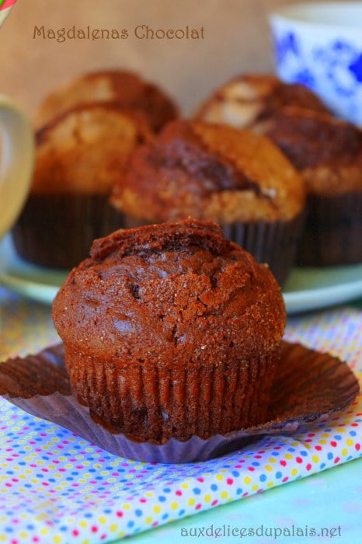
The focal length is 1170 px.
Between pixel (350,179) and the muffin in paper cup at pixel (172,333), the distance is twenty centimetres.
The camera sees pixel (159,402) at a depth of thirty-six centimetres.
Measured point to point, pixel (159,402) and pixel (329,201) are nineteen centimetres apart.
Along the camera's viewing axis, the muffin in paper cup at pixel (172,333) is thirty-five centimetres out.
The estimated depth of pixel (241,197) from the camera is forty-seven centimetres.
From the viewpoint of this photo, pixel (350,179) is fifty-two centimetres away.
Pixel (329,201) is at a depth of fifty-two centimetres.
